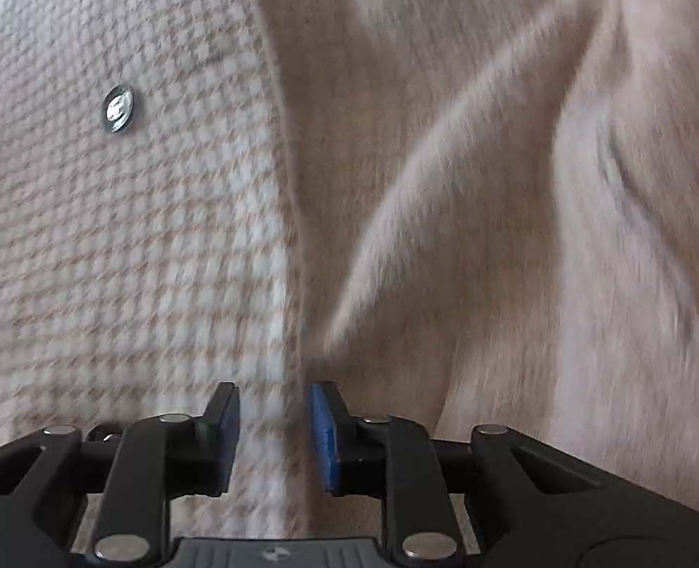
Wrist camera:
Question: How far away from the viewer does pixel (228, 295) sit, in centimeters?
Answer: ~19.0 centimeters

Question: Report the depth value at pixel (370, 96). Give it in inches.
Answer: ~7.8 inches

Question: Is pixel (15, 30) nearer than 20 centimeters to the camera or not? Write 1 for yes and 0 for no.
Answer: 0

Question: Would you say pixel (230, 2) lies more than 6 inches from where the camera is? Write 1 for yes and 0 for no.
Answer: 1

